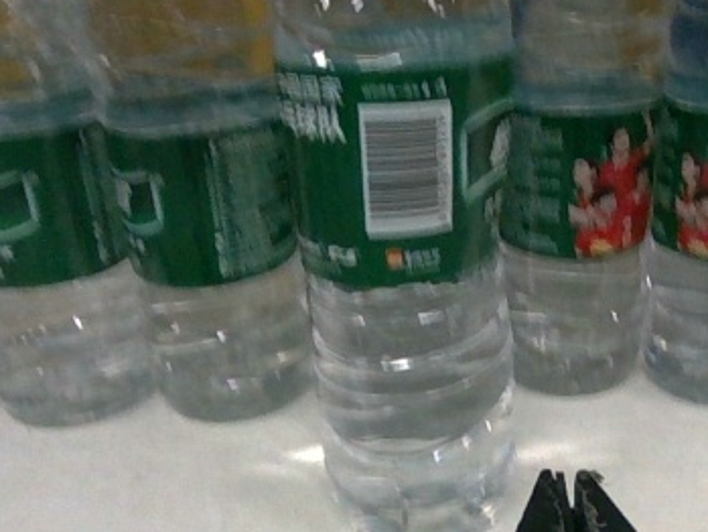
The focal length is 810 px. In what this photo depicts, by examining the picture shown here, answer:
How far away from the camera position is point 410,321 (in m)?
0.210

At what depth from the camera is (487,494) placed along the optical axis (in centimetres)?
25.5

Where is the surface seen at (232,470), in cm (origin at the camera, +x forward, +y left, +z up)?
(29.4, 4.3, -7.3)

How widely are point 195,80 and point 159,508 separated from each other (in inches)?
5.53

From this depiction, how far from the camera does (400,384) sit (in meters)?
0.223

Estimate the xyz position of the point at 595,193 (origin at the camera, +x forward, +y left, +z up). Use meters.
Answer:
(0.272, -0.083, 0.025)

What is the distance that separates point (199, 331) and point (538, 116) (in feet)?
0.465

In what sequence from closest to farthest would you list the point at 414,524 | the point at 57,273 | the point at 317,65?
the point at 317,65 → the point at 414,524 → the point at 57,273

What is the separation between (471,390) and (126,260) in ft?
0.482

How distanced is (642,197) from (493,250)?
9.3 centimetres

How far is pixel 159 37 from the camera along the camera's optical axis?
0.266 m

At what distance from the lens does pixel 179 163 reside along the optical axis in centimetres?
27.2

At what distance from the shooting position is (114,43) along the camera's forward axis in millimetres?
271

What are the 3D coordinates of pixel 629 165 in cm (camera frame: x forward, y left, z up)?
(27.1, -9.5, 3.5)

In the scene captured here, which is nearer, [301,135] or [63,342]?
[301,135]

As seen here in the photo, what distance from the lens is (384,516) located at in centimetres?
24.6

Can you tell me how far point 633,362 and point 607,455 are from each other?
5.4 centimetres

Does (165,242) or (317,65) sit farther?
(165,242)

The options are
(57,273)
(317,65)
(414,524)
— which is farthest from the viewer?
(57,273)

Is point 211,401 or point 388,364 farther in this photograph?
point 211,401

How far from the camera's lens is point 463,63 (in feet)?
0.613

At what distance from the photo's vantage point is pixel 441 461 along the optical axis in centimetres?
23.9

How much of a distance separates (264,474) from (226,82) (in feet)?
0.437
